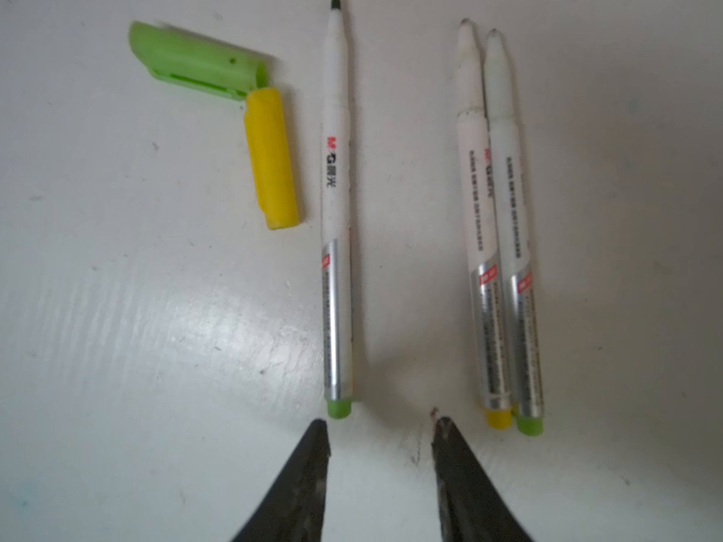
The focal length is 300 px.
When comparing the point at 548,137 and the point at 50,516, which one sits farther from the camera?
the point at 50,516

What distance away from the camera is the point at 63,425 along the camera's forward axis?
127 mm

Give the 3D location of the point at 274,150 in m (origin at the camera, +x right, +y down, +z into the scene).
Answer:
(-0.028, -0.037, 0.101)

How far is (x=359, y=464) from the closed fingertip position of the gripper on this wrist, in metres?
0.035

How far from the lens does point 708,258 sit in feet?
0.333

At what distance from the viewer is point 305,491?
6.9 centimetres

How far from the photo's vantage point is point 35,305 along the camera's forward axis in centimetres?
12.2

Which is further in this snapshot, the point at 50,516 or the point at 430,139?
the point at 50,516

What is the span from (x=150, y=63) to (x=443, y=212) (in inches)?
4.20

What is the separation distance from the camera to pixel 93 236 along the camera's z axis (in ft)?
0.384

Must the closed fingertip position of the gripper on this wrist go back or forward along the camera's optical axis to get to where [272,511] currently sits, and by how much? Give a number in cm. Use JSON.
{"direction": "back", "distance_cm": 3.3}

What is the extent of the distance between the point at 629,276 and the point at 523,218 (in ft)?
0.152

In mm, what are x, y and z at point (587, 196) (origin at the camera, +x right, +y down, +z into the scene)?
(81, -25, 103)

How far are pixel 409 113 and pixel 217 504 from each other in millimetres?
158

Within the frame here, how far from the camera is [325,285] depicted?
0.107 metres

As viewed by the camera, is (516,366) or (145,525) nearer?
(516,366)

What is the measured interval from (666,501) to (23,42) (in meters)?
0.283

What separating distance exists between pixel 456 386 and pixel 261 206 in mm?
94

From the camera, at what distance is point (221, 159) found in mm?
111

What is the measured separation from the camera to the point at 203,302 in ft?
0.384

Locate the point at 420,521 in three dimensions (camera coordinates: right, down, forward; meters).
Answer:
(0.024, 0.093, 0.122)

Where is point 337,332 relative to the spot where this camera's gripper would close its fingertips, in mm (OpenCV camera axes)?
(-13, -28, 12)

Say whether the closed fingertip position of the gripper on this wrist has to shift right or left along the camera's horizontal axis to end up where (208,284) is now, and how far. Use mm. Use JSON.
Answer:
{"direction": "left", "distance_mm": 61}

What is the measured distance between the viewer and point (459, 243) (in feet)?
0.356

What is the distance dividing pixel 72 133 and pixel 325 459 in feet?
0.444
